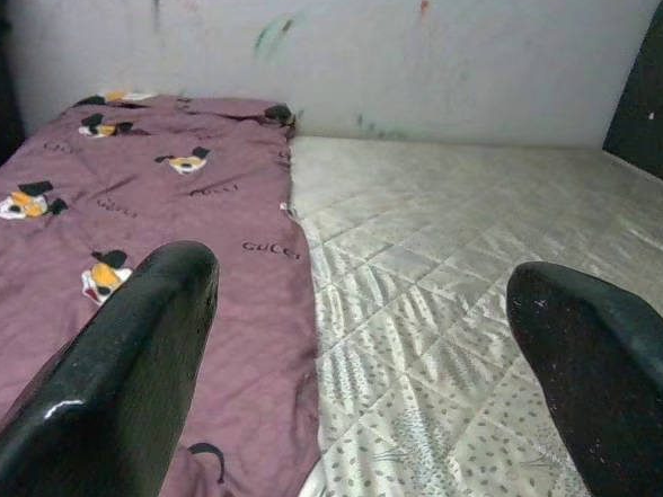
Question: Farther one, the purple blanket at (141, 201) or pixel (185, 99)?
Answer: It would be pixel (185, 99).

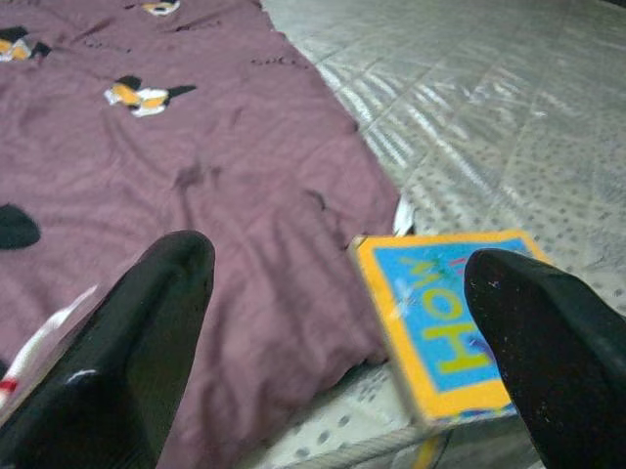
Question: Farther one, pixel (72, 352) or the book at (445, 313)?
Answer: It would be the book at (445, 313).

